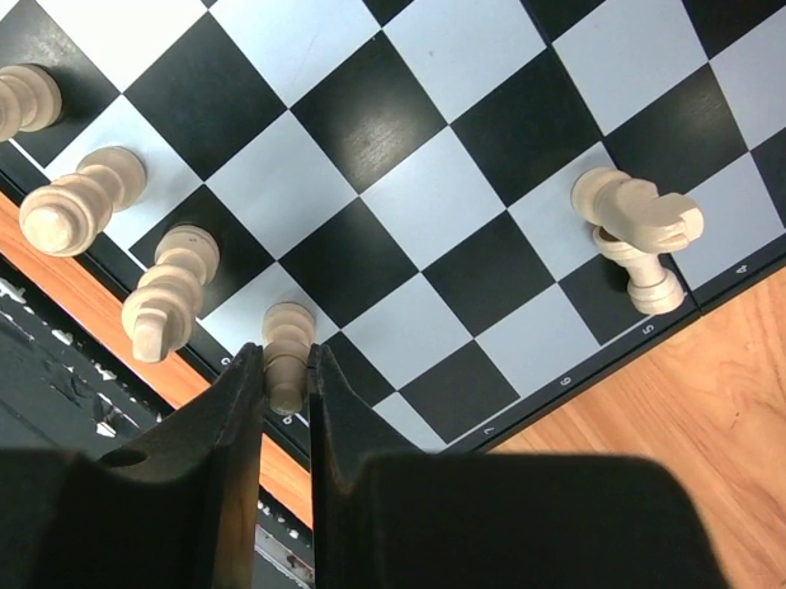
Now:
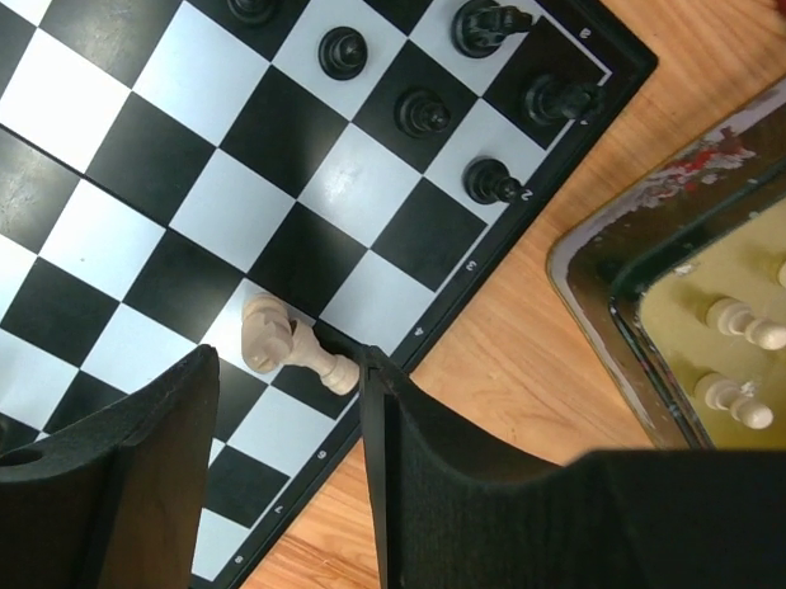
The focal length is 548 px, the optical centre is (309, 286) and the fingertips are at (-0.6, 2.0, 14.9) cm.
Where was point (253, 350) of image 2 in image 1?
[661, 218]
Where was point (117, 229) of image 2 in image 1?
[489, 26]
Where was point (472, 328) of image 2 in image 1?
[762, 287]
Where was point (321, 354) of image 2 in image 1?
[655, 261]
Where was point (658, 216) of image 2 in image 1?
out of view
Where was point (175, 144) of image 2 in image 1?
out of view
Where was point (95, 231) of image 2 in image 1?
[463, 20]
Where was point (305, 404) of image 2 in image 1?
[579, 315]
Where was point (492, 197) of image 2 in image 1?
out of view
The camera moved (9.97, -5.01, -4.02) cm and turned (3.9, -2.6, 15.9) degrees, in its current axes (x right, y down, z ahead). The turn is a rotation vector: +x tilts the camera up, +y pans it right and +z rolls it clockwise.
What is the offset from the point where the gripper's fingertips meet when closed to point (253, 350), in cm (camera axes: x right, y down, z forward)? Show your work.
Match in image 1: (661, 218)
Lens distortion: small
Without the rotation = (661, 218) rotated by (-3.9, 2.6, -15.9) degrees = (664, 155)
Parallax in x = 664 - 253 = 411 px
Pixels from centre = 664 - 309 = 355 px
Depth = (focal length * move right - pixels from centre * move ahead) / parallax = (548 * 9.97 - 355 * (-4.02)) / 411 = (5463.56 - (-1427.1)) / 411 = 6890.66 / 411 = 16.8 cm
Right of the camera = (x - centre x) * depth / focal length = (253 - 309) * 16.8 / 548 = -1.7 cm
Down from the camera = (y - centre y) * depth / focal length = (350 - 286) * 16.8 / 548 = 2.0 cm
From the fingertips = (right, down, depth) - fingertips = (-1.7, 2.0, 16.8) - (-0.6, 2.0, 14.9) = (-1.1, 0.0, 1.9) cm
Would the fingertips close on that exact spot? maybe
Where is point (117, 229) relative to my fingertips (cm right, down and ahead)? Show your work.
Match in image 1: (489, 26)
Lens distortion: small
Without the rotation = (489, 26) rotated by (-3.9, 2.6, -15.9) degrees = (438, 26)
Parallax in x = 438 - 117 = 321 px
Pixels from centre = 438 - 309 = 129 px
Depth = (focal length * move right - pixels from centre * move ahead) / parallax = (548 * 9.97 - 129 * (-4.02)) / 321 = (5463.56 - (-518.58)) / 321 = 5982.14 / 321 = 18.6 cm
Right of the camera = (x - centre x) * depth / focal length = (117 - 309) * 18.6 / 548 = -6.5 cm
Down from the camera = (y - centre y) * depth / focal length = (229 - 286) * 18.6 / 548 = -1.9 cm
From the fingertips = (right, down, depth) - fingertips = (-6.5, -1.9, 18.6) - (-0.6, 2.0, 14.9) = (-5.9, -3.9, 3.7) cm
Would the fingertips close on that exact spot? no
